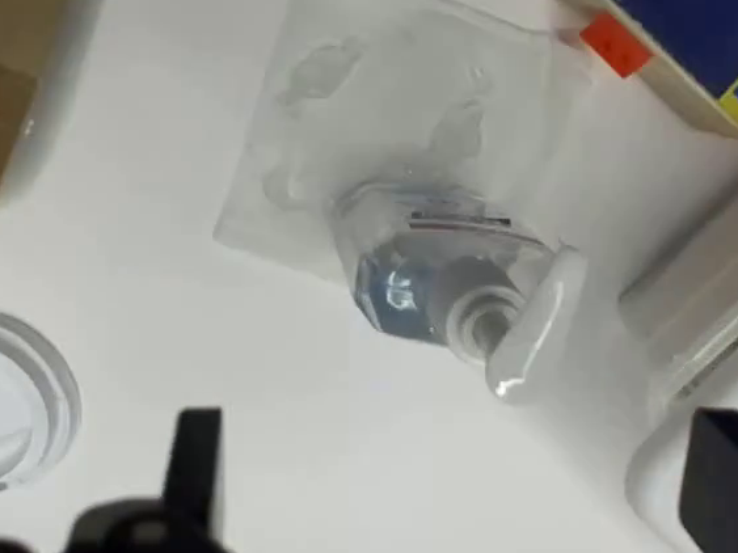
How far is the spot at [403, 274] from me, looking through this camera? (in m) Use a full sentence.
Along the camera's viewing axis, the spot at [403, 274] is 0.301 m out.

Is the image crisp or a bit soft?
It's a bit soft, with the dark parts at the bottom edge noticeably blurred.

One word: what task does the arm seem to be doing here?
Picking

please estimate depth for the spot at [466, 38]
(in m) Use a full sentence.
The distance between the camera and the spot at [466, 38] comes out to 0.395 m.

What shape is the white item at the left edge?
Round, with raised rings

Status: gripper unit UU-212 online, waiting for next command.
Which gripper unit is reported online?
The unit reported online is UU-212.

